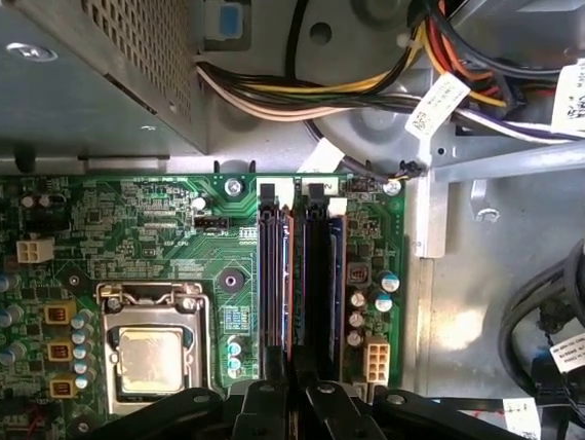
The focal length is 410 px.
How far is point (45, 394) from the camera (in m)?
0.200
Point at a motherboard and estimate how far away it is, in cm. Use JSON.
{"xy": [90, 297], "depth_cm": 19.3}
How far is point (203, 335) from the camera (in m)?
0.191
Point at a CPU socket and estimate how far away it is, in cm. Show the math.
Pixel: (155, 321)
Edge pixels: (105, 349), (208, 339)
Span in the image = sqrt((208 - 105)^2 + (349 - 339)^2) = 103 px
True span: about 4.9 cm
Depth = focal length * true span / span in the image = 410 * 4.9 / 103 = 19.5 cm
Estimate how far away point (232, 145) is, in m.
0.193
